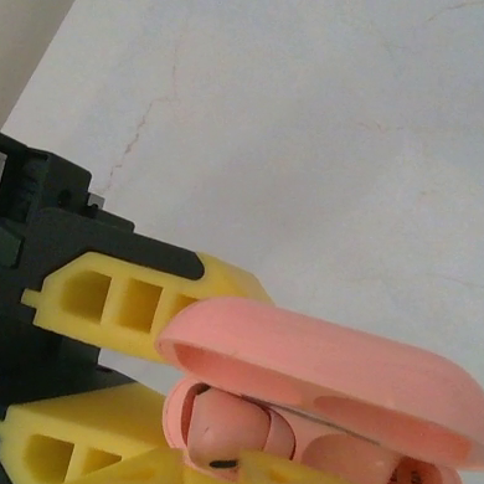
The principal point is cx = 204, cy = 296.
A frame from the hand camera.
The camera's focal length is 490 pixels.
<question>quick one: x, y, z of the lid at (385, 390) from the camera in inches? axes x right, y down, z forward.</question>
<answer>1.0, 0.5, 2.8</answer>
